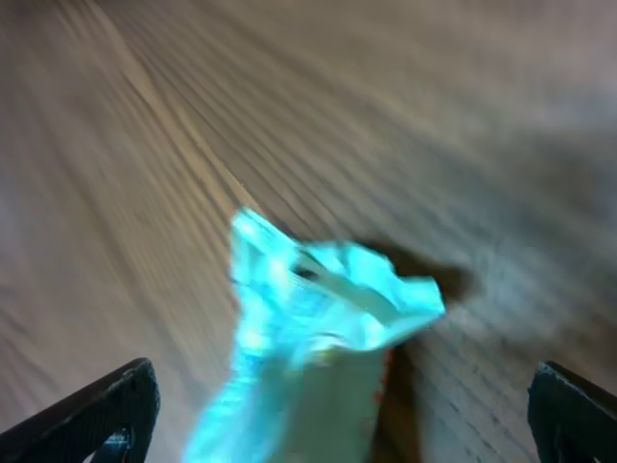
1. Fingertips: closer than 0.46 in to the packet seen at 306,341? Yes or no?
No.
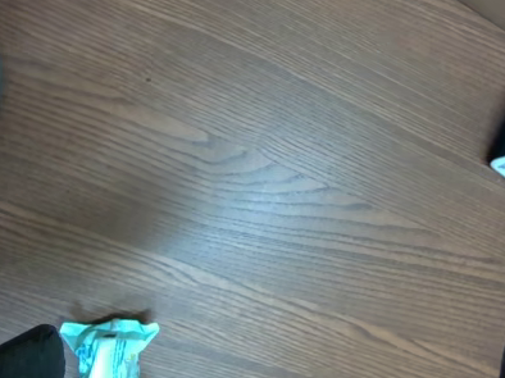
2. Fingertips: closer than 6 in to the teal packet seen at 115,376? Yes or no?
No.
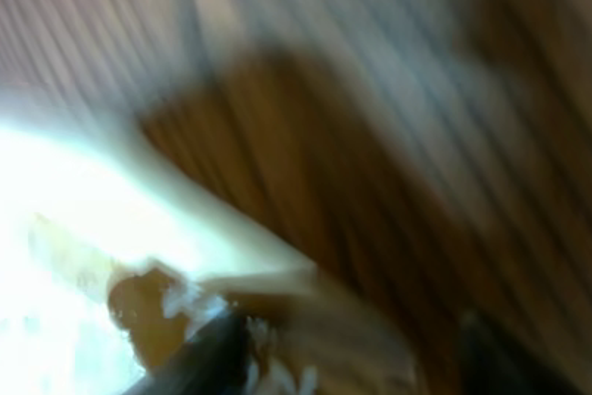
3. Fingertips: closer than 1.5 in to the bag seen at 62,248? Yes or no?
No.
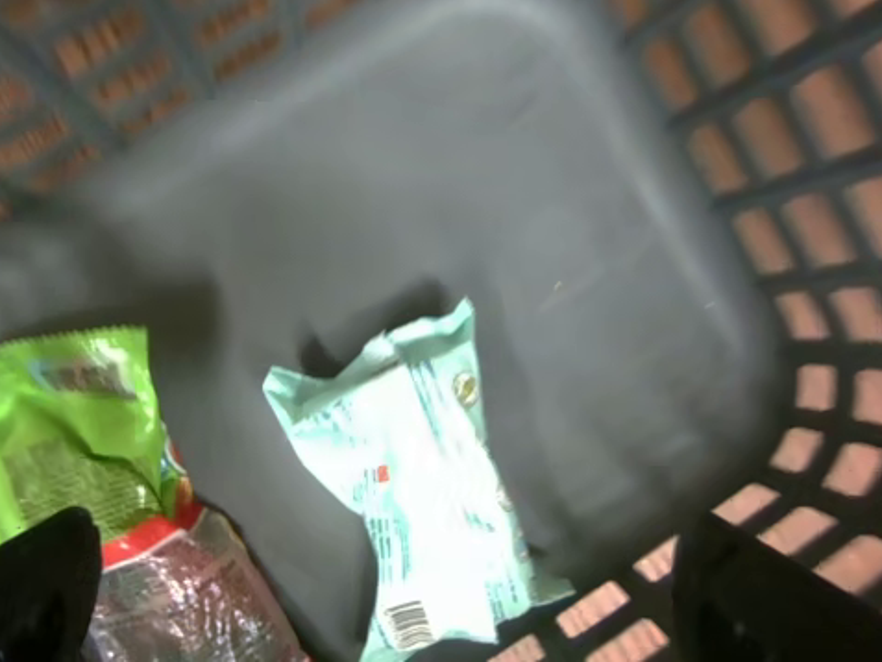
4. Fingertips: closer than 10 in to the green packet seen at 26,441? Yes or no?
Yes.
